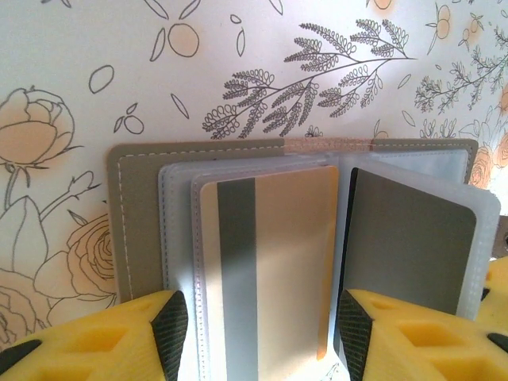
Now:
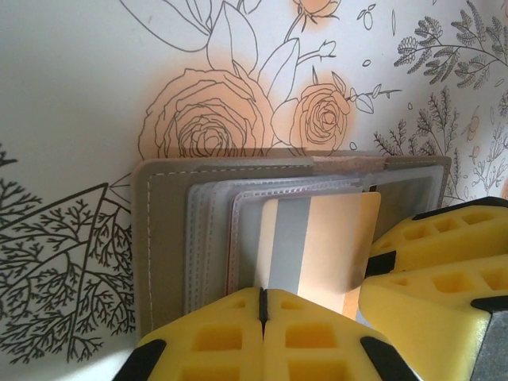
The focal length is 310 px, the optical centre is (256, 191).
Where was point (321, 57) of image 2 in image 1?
[77, 195]
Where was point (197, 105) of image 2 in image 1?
out of view
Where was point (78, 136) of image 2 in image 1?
out of view
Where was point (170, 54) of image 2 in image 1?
out of view
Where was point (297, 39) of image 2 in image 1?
[25, 197]
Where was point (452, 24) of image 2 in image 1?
[286, 60]
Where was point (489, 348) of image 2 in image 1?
out of view
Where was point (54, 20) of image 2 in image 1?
out of view
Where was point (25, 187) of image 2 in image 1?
out of view
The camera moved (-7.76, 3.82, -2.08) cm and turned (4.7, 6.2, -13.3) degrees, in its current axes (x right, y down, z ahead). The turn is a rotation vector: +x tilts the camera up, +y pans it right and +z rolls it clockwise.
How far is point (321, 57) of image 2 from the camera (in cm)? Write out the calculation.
In image 1: (77, 195)
Lens distortion: small
Corrected for the turn = (77, 195) rotated by (-4.7, -6.2, 13.3) degrees = (31, 173)
Parallax in x = 31 − 321 = -290 px
Pixels from centre = 31 − 256 = -225 px
Depth = (focal length × move right − pixels from centre × move ahead) ÷ parallax = (310 × (-7.76) − (-225) × (-2.08)) ÷ (-290) = (-2405.6 − 468) ÷ (-290) = -2873.6 ÷ (-290) = 9.9 cm
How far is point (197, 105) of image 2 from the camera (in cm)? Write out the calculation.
In image 1: out of view, so can't triangulate
Estimated depth ≈ 8.0 cm
